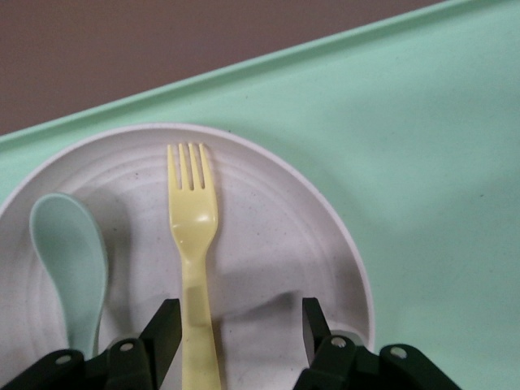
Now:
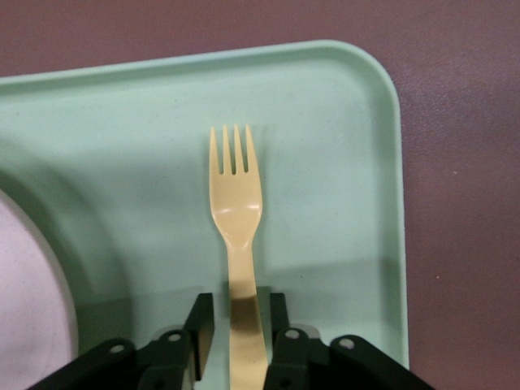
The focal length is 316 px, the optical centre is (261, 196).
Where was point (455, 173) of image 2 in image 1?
out of view
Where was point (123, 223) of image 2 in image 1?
[360, 184]
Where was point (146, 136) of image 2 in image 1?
[375, 98]
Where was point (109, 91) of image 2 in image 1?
[335, 62]
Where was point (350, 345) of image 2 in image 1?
on the gripper
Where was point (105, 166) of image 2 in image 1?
[338, 132]
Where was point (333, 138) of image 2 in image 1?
out of view
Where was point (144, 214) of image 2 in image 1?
[380, 171]
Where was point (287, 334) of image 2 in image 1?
on the gripper
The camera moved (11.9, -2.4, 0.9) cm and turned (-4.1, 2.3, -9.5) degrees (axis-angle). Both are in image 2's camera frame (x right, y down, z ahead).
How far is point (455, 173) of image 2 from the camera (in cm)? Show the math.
In image 1: out of view, so can't triangulate
Depth by eye ≈ 15.5 cm
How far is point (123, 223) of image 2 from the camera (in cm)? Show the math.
In image 1: (360, 184)
Lens distortion: small
With the camera's turn undone = (360, 184) rotated by (4.1, -2.3, 9.5) degrees = (349, 177)
Disparity in x = 349 - 123 = 226 px
Pixels from centre = 349 - 261 = 88 px
Depth = (focal length × move right - pixels from centre × move ahead) / disparity = (316 × 11.9 - 88 × 0.9) / 226 = (3760.4 - 79.2) / 226 = 3681.2 / 226 = 16.3 cm
